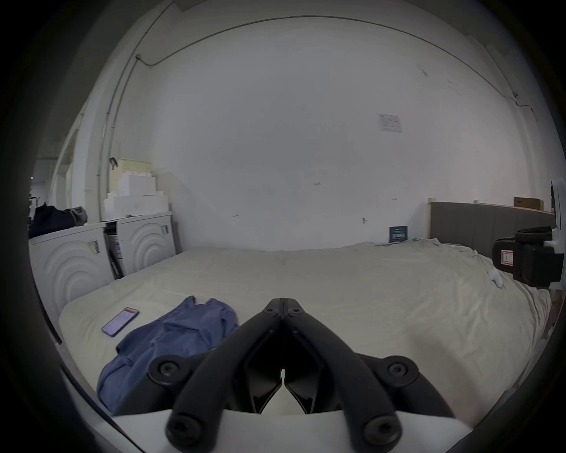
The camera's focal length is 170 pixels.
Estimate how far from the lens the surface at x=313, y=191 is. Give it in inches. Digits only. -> 46.5
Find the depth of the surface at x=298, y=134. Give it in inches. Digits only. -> 44.5
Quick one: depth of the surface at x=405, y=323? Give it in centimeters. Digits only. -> 32.7
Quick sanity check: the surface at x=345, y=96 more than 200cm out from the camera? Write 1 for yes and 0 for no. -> 0
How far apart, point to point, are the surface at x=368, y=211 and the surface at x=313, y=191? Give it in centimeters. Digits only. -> 44.0
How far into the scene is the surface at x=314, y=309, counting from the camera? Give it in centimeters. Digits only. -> 46.9
